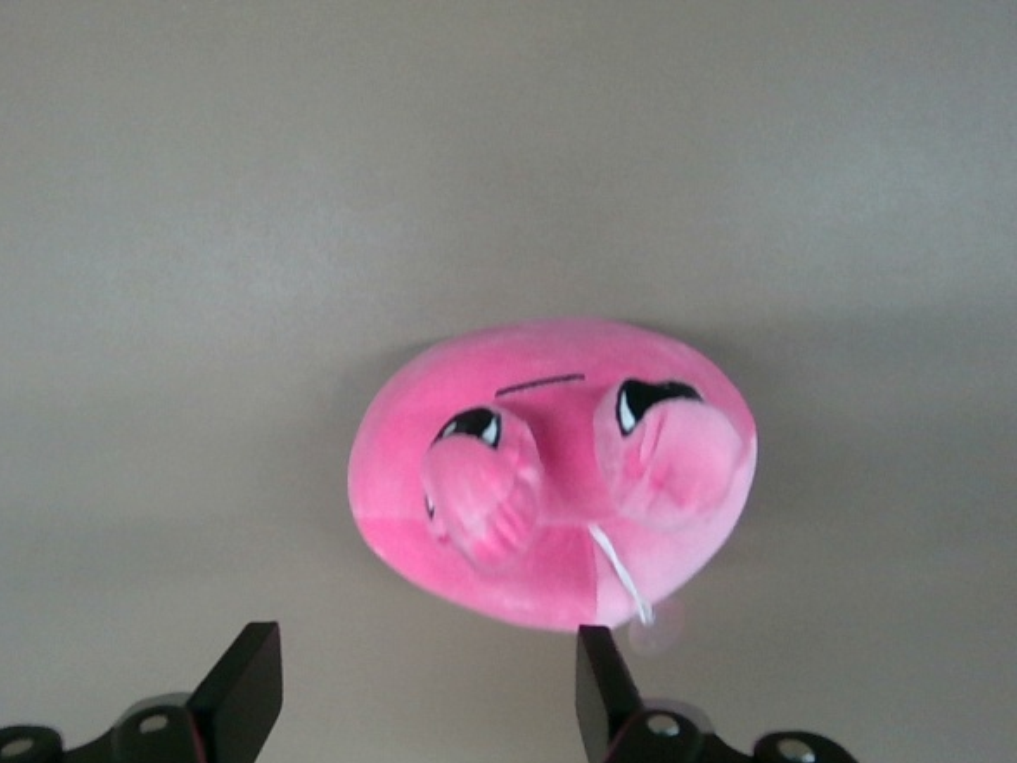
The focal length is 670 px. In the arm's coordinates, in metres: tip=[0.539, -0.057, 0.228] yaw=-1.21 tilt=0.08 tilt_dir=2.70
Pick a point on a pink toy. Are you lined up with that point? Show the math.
Pink toy: pixel (550, 471)
Spot straight below the gripper: (473, 471)
Gap right in the picture: about 0.036 m
Gap up in the picture: about 0.032 m
Picture right, in the arm's axes = (cos(yaw), sin(yaw)) = (cos(-1.21), sin(-1.21)) = (0.353, -0.936)
Picture up, in the arm's axes = (-sin(yaw), cos(yaw)) = (0.936, 0.353)
Move = gap right * picture right + gap up * picture up = 0.036 * (0.353, -0.936) + 0.032 * (0.936, 0.353) = (0.043, -0.022) m
Goal = tip + move = (0.539, -0.057) + (0.043, -0.022) = (0.582, -0.079) m
Distance to move = sqrt(0.043^2 + (-0.022)^2) = 0.048 m
Lined up (within 0.02 m)? 0.048 >= 0.02, so no
